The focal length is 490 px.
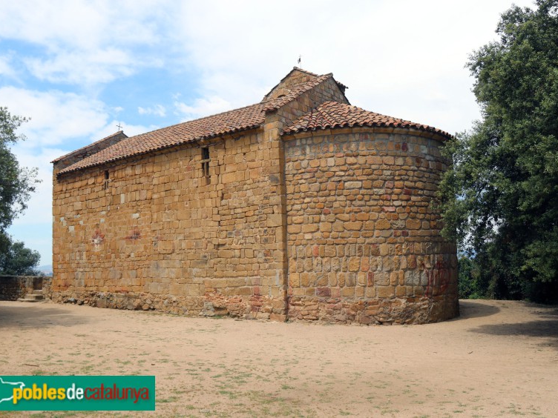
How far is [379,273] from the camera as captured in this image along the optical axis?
43.3ft

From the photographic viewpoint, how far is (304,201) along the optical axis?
13833mm

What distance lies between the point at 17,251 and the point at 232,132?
1394 inches

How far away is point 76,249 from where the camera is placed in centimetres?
2014

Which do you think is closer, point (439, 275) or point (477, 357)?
point (477, 357)

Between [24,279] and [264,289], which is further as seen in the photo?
[24,279]

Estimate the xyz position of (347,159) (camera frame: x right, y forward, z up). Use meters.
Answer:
(1.90, 13.59, 1.37)

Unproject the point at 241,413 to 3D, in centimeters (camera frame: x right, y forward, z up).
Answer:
(-46, 603, -253)

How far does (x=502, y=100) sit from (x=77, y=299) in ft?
56.0

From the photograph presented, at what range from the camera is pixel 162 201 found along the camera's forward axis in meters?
16.9

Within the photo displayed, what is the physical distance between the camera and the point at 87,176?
65.6 ft

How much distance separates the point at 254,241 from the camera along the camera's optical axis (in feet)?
47.3

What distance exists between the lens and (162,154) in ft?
56.2

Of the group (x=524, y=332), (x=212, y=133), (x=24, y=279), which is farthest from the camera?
(x=24, y=279)

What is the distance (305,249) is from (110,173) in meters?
9.34

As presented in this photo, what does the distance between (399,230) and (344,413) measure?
26.2 ft

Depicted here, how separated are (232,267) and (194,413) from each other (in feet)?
29.3

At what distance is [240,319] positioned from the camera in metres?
14.4

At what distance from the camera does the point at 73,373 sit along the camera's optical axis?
7699mm

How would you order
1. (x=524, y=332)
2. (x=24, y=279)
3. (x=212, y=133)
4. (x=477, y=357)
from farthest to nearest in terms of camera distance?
(x=24, y=279) > (x=212, y=133) > (x=524, y=332) > (x=477, y=357)

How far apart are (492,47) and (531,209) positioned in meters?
3.96

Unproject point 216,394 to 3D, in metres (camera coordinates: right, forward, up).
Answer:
(-0.87, 6.80, -2.59)

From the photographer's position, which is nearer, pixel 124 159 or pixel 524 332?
pixel 524 332
